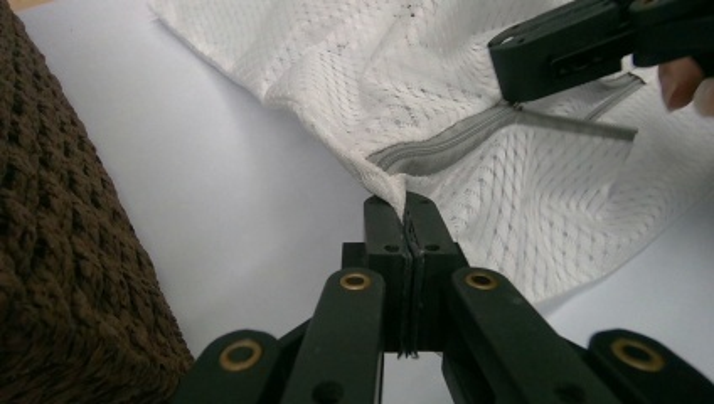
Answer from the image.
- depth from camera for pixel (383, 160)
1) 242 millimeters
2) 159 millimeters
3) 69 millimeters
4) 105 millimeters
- 4)
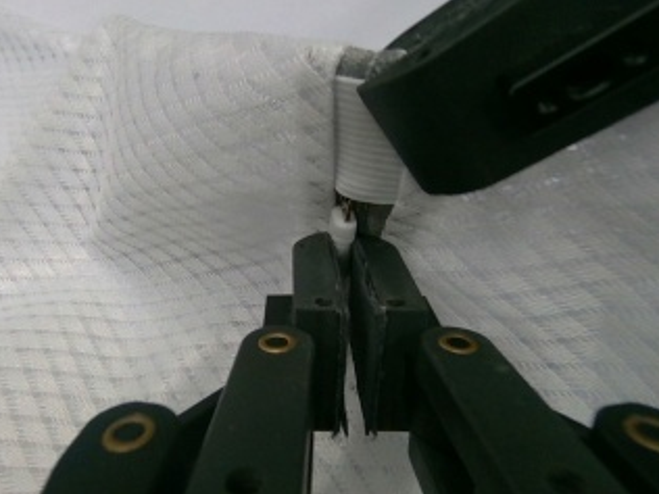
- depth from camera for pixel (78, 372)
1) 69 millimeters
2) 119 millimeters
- 2)
